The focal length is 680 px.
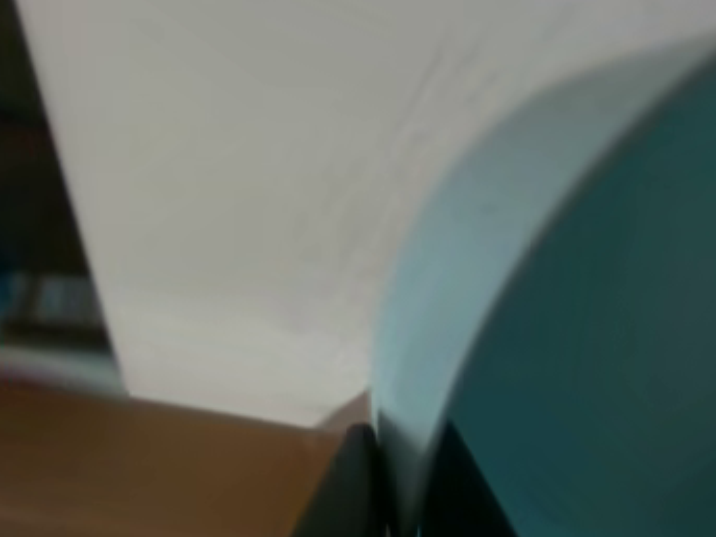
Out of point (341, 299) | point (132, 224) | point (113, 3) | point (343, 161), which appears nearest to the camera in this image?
point (113, 3)

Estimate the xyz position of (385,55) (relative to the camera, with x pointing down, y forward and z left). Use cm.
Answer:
(-10.1, 31.6, -1.3)

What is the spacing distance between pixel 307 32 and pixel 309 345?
1.768 ft

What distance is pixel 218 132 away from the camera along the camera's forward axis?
40.1 centimetres

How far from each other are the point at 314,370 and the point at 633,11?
2.337 ft

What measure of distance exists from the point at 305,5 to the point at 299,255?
0.936ft

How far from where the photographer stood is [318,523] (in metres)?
0.067

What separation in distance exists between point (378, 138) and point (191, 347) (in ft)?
1.944

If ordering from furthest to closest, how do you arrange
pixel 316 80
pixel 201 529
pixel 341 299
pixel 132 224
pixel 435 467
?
1. pixel 201 529
2. pixel 341 299
3. pixel 132 224
4. pixel 316 80
5. pixel 435 467

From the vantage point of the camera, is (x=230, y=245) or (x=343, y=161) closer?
(x=343, y=161)

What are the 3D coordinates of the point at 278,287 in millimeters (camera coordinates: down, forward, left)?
(17, 635, 72)

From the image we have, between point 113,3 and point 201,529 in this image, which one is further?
point 201,529

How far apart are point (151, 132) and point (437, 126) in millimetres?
175

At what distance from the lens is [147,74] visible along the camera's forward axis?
1.177ft

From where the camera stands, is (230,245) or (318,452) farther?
(318,452)

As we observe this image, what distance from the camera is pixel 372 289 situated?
60.2 cm

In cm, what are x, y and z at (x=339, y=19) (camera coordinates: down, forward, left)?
(-11.2, 29.9, 0.8)

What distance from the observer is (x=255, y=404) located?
47.37 inches

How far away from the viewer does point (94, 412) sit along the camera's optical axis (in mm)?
1285

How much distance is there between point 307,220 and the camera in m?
0.492

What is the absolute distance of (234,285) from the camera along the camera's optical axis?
647 millimetres

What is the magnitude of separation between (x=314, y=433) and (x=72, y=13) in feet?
3.660

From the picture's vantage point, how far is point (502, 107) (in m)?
0.341
